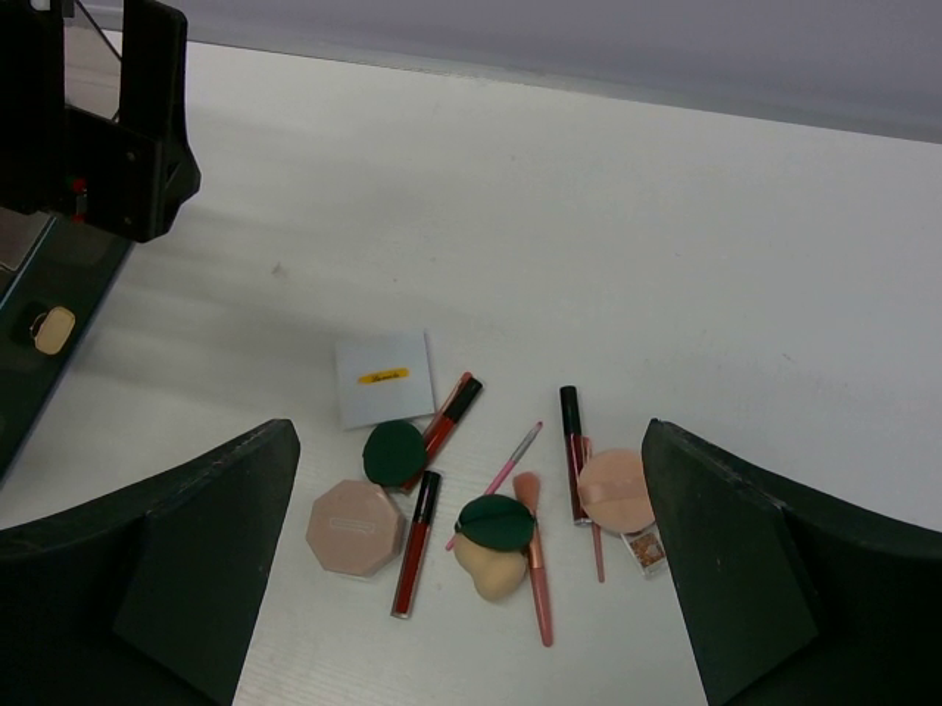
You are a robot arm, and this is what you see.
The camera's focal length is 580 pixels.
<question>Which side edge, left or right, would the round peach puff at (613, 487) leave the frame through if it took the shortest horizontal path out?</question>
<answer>Right.</answer>
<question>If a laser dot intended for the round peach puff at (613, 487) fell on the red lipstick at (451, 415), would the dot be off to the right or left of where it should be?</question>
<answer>Left.</answer>
